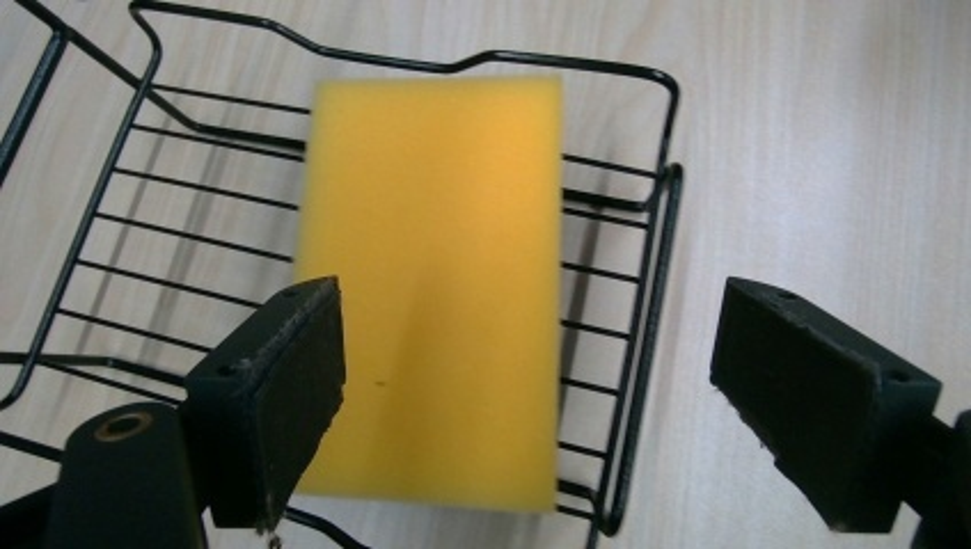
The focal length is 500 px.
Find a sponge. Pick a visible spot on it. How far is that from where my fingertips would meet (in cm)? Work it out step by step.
Where the fingertips would meet: at (528, 307), depth ≈ 11.4 cm
Sponge: at (443, 275), depth ≈ 12.4 cm
Ahead = object depth - fingertip depth = 12.4 - 11.4 = 1.0 cm
Right of the fingertips ≈ -2.0 cm
Down from the fingertips ≈ -0.7 cm
Distance = √(ahead² + right² + down²) = √(1.0² + (-2.0)² + (-0.7)²) = 2.3 cm
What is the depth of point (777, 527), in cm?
16.4
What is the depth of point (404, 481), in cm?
11.6
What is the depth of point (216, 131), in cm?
21.4
